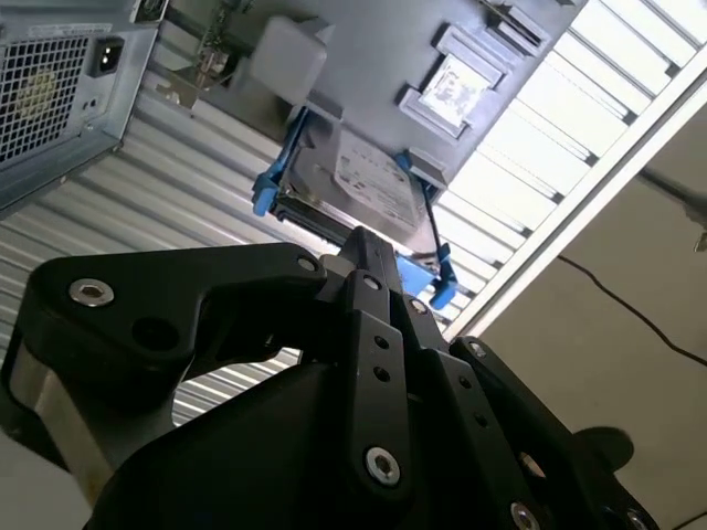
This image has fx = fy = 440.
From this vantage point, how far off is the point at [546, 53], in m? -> About 0.312 m.
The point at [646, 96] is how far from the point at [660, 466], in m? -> About 2.166 m.
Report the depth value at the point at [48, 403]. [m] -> About 0.069 m.
